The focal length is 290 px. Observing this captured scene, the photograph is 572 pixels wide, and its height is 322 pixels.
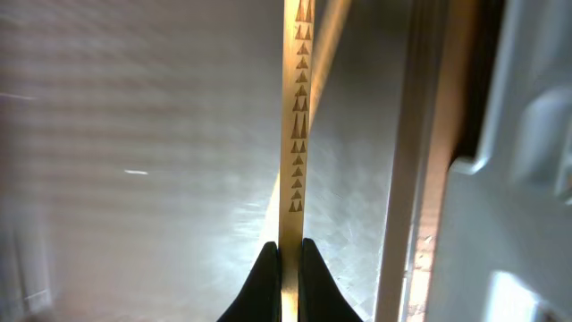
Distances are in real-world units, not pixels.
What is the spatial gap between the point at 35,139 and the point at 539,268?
1.049 ft

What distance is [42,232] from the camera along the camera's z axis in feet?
0.787

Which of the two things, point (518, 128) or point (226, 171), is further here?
point (226, 171)

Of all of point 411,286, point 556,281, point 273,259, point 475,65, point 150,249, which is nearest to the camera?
point 273,259

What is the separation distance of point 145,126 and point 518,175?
0.218 m

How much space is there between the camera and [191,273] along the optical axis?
22.0 centimetres

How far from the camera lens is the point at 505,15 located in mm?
141

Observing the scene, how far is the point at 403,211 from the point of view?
0.184m

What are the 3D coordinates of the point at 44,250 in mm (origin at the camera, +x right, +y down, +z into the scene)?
(-202, 77, 243)

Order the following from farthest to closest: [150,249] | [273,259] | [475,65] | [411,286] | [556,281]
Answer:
[150,249] → [411,286] → [475,65] → [556,281] → [273,259]

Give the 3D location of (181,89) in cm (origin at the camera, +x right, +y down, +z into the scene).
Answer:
(-6.9, -4.7, 19.8)

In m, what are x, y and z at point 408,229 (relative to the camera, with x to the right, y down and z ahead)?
(0.080, 0.045, 0.185)

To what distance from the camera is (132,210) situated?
22.0 cm

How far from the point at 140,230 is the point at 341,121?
171 millimetres

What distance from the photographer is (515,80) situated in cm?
12.8

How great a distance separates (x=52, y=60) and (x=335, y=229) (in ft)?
0.782

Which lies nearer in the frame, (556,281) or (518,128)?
(556,281)

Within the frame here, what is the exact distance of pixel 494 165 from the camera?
0.138 m

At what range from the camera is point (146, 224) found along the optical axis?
22.0 cm

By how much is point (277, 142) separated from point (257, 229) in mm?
63

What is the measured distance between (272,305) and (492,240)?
12.0 centimetres

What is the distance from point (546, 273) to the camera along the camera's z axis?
10.6 cm

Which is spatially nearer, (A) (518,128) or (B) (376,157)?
(A) (518,128)
